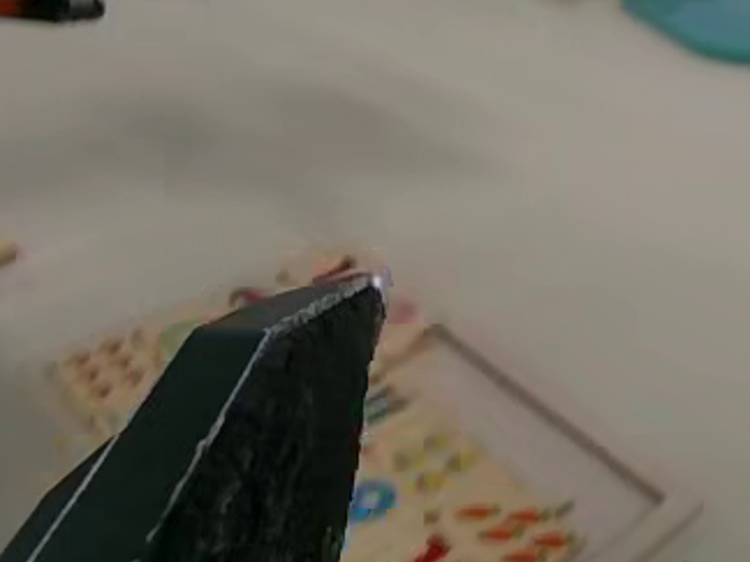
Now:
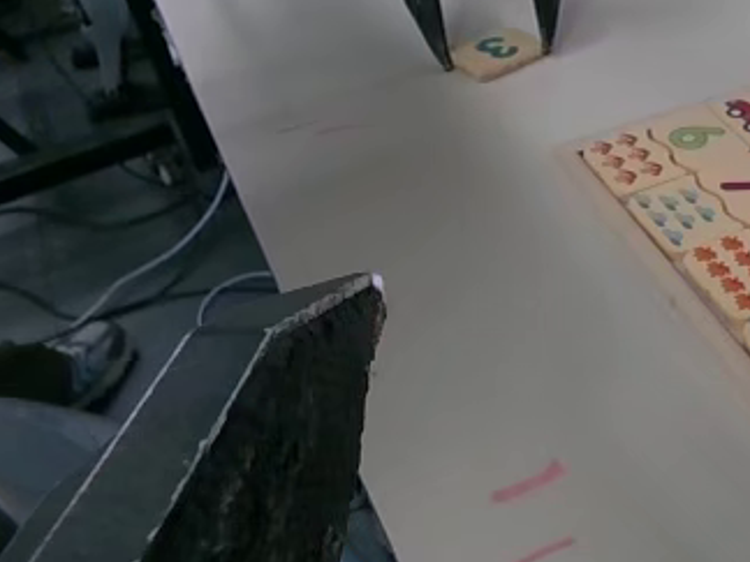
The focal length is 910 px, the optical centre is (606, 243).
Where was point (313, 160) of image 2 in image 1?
out of view
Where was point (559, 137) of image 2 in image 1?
[24, 352]
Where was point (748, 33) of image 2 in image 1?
[274, 210]
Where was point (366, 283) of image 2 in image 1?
on the gripper
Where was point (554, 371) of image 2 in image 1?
out of view
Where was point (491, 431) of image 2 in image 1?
out of view
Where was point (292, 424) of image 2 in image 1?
on the gripper
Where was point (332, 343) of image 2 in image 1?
on the gripper
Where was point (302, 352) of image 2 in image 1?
on the gripper
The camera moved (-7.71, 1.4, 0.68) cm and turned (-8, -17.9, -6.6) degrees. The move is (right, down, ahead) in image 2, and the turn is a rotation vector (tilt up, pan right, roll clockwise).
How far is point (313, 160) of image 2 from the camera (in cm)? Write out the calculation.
Match in image 1: out of view, so can't triangulate
Estimated depth ≈ 36.2 cm
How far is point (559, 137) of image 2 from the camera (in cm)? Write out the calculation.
Match in image 1: (24, 352)
Lens distortion: small
Corrected for the turn = (24, 352) rotated by (8, 17.9, 6.6) degrees = (367, 174)
Disparity in x = 367 - 559 = -192 px
Pixels from centre = 367 - 606 = -239 px
Depth = (focal length × move right - pixels from centre × move ahead) / disparity = (910 × (-7.71) - (-239) × 0.68) / (-192) = (-7016.1 - (-162.52)) / (-192) = -6853.58 / (-192) = 35.7 cm
